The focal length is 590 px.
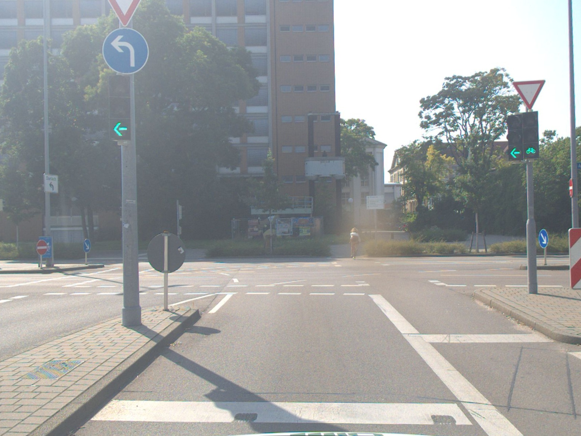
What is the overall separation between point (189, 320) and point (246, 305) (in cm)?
225

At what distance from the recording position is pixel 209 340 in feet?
24.5

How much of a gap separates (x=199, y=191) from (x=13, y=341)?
42.9 m

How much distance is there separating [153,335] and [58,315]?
371 cm

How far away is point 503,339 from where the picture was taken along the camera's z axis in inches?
294

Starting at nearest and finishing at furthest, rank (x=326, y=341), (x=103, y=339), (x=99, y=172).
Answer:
1. (x=103, y=339)
2. (x=326, y=341)
3. (x=99, y=172)

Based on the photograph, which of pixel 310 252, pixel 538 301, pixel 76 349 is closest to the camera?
pixel 76 349

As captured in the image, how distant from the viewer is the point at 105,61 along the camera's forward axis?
24.7 feet

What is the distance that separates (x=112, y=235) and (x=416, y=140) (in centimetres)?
3428

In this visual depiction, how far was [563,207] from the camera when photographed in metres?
47.7

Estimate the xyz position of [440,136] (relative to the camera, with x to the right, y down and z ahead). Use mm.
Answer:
(16701, -8689, 64817)

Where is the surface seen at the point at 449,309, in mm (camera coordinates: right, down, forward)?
(2707, 1491, 9953)

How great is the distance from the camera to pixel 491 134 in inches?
2510

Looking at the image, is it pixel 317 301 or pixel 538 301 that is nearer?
pixel 538 301

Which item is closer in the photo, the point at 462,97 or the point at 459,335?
the point at 459,335

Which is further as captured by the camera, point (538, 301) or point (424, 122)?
point (424, 122)

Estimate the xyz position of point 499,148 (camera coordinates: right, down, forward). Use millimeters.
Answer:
(22784, -7245, 63409)

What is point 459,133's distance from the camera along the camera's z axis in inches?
2586

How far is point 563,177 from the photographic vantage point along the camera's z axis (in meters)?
37.7

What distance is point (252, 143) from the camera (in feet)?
242

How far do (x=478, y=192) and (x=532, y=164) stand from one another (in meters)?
10.2

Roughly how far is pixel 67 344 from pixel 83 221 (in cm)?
4711

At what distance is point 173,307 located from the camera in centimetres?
959
